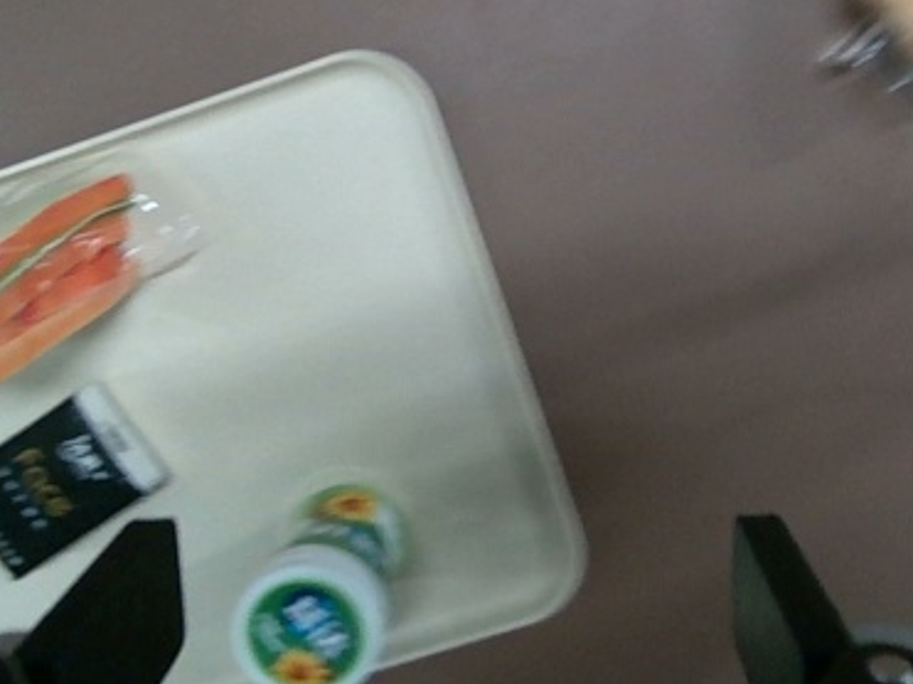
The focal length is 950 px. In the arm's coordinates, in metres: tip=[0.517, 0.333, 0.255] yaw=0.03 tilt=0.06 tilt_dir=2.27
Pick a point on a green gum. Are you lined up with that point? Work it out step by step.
Green gum: pixel (313, 621)
Spot straight below the gripper: (530, 272)
Gap right in the picture ≈ -0.081 m
Gap up in the picture ≈ -0.117 m
Picture right, in the arm's axes = (cos(yaw), sin(yaw)) = (cos(0.03), sin(0.03)) = (1.000, 0.030)
Picture up, in the arm's axes = (-sin(yaw), cos(yaw)) = (-0.030, 1.000)
Move = gap right × picture right + gap up × picture up = -0.081 × (1.000, 0.030) + (-0.117) × (-0.030, 1.000) = (-0.077, -0.119) m
Goal = tip + move = (0.517, 0.333) + (-0.077, -0.119) = (0.440, 0.214) m
Distance to move = √((-0.077)² + (-0.119)²) = 0.142 m
Lined up (within 0.02 m)? 0.142 ≥ 0.02, so no
